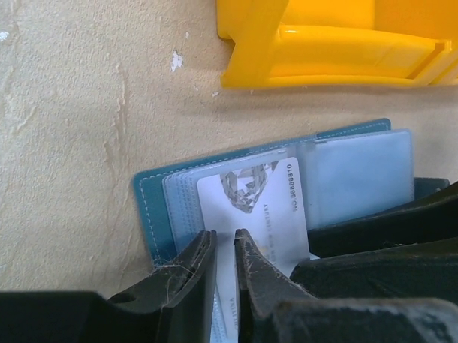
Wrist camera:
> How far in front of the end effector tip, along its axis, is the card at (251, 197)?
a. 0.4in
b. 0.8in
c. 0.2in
b. 0.8in
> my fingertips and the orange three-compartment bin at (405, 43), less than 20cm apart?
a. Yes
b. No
a. Yes
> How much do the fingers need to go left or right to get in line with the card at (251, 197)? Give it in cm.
1.3cm right
